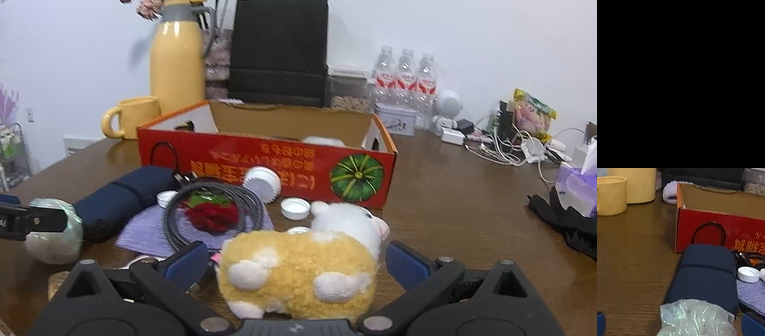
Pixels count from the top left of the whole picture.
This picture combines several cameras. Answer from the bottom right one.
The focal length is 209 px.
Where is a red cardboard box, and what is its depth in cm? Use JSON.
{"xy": [729, 236], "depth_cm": 29.8}
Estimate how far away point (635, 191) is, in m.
0.51
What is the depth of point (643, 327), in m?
0.19
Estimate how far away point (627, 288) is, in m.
0.24
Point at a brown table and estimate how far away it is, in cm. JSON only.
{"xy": [606, 258], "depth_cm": 29.4}
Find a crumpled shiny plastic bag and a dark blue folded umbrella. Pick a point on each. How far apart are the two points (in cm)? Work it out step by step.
Crumpled shiny plastic bag: at (693, 334), depth ~ 12.4 cm
Dark blue folded umbrella: at (704, 277), depth ~ 21.7 cm
Difference across the image ~ 3.5 cm
Depth difference = 21.7 - 12.4 = 9.3 cm
Straight-line distance = sqrt(difference across the image**2 + depth difference**2) = sqrt(3.5**2 + 9.3**2) = 9.9 cm
